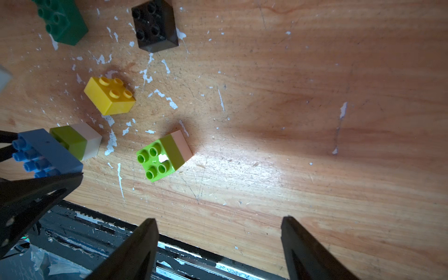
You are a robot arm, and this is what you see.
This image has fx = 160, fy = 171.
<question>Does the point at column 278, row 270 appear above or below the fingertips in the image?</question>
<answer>Below.</answer>
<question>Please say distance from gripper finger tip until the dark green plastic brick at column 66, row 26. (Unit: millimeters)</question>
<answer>241mm.</answer>
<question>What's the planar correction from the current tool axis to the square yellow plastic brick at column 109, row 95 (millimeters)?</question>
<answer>Left 112mm; up 51mm.</answer>
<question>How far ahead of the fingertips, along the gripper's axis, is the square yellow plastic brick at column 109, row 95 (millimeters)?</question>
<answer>95mm.</answer>
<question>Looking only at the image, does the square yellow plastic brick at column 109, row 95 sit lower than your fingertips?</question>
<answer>No.</answer>
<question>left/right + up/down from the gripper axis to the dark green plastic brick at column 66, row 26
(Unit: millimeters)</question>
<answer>Left 166mm; up 111mm.</answer>
